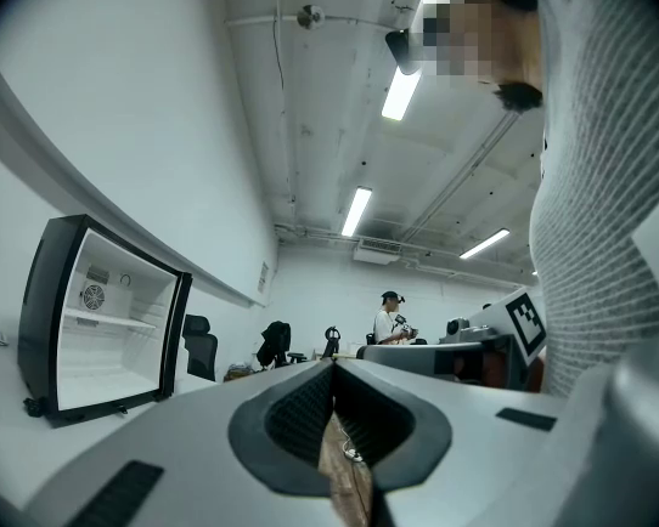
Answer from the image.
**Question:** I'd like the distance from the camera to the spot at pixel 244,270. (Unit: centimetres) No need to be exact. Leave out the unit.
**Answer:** 244

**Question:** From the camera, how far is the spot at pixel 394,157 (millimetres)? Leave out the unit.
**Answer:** 2207

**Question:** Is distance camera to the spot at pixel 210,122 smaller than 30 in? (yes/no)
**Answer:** No

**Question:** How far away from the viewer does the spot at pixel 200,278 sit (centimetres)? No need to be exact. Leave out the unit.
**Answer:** 166

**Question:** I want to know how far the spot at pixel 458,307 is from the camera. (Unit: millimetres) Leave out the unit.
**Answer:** 4100

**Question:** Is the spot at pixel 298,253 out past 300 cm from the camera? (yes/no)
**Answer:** Yes

